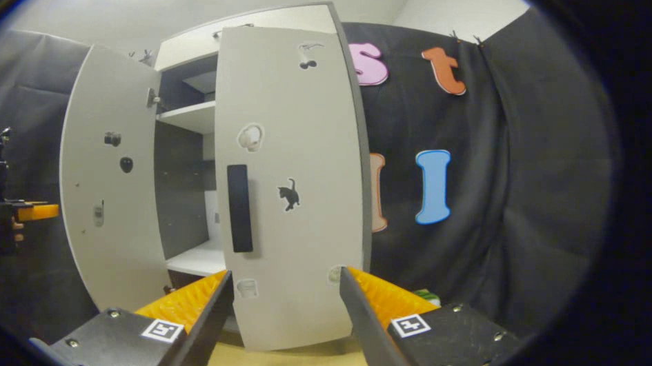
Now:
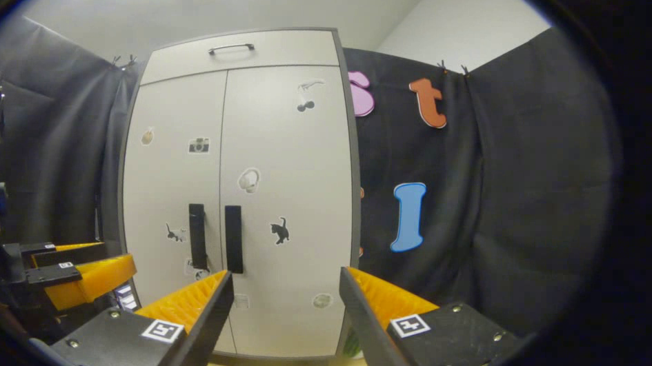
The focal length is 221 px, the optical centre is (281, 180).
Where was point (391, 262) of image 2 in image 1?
[417, 236]
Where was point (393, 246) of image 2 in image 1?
[419, 217]
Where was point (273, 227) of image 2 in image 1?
[281, 190]
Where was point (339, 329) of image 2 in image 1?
hidden
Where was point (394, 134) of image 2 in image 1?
[411, 102]
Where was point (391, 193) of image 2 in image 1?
[413, 160]
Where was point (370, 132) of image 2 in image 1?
[387, 100]
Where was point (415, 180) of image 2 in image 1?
[438, 148]
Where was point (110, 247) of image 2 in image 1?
hidden
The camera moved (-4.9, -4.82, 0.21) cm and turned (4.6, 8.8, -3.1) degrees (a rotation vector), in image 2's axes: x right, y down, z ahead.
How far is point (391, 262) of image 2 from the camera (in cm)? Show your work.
Match in image 1: (417, 236)
Lens distortion: too large to triangulate
Estimated depth ~ 76.6 cm
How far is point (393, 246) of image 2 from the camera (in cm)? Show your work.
Match in image 1: (419, 217)
Lens distortion: too large to triangulate
Estimated depth ~ 76.9 cm
